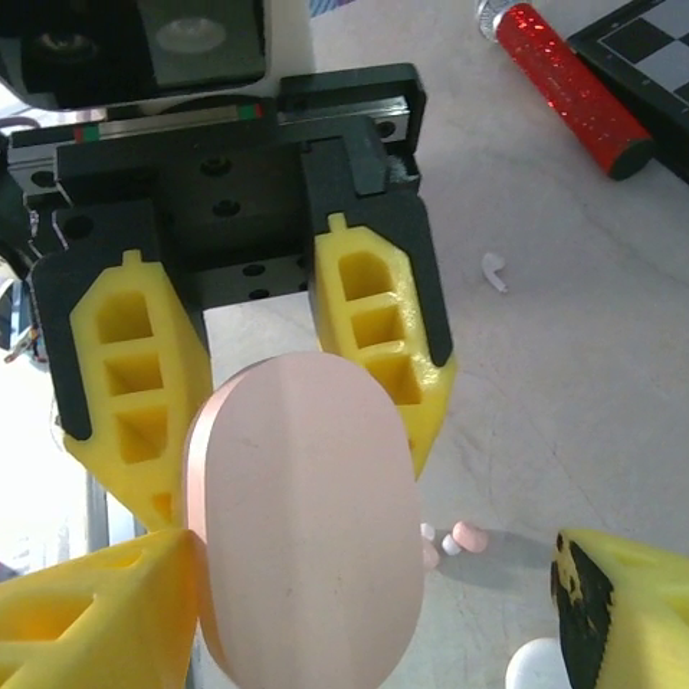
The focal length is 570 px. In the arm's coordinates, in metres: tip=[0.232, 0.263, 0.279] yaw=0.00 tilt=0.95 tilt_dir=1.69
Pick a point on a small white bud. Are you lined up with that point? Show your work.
Small white bud: pixel (494, 272)
Where the gripper would land if lowered straight down: (379, 562)
Error right in the picture ≈ 0.048 m
Error up in the picture ≈ 0.231 m
Picture right, in the arm's axes = (cos(yaw), sin(yaw)) = (cos(0.00), sin(0.00)) = (1.000, 0.000)
Picture up, in the arm's axes = (-sin(yaw), cos(yaw)) = (0.000, 1.000)
Move = error right · picture right + error up · picture up = 0.048 · (1.000, 0.000) + 0.231 · (0.000, 1.000) = (0.048, 0.231) m
Goal = tip + move = (0.232, 0.263) + (0.048, 0.231) = (0.280, 0.494) m
Length of the move = √(0.048² + 0.231²) = 0.236 m
Lined up (within 0.02 m)? 0.236 ≥ 0.02, so no
